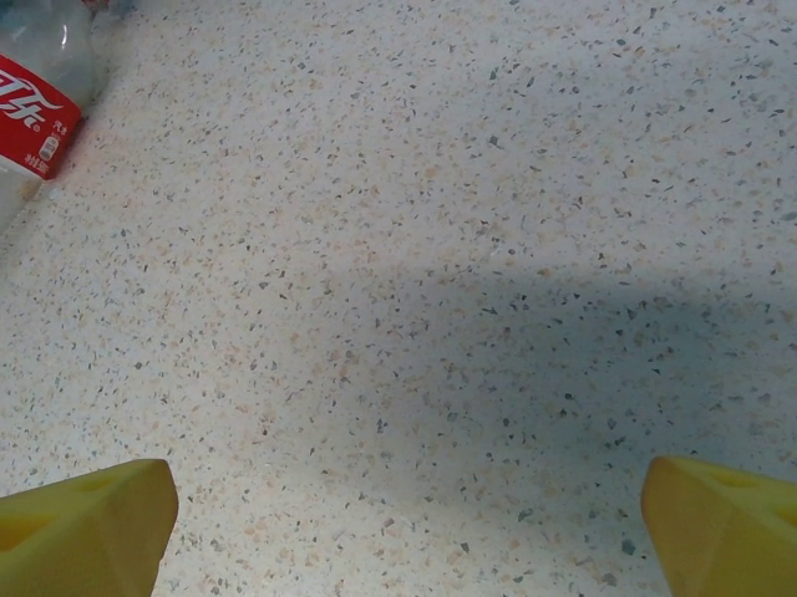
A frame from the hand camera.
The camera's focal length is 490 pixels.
With respect to the fingers, the red cartoon label is located on the left.
The up/down offset of the red cartoon label from the tool axis, in the end effector's frame, is 5 cm up.
The fingertips would draw level with the red cartoon label after a forward move of 20 cm.
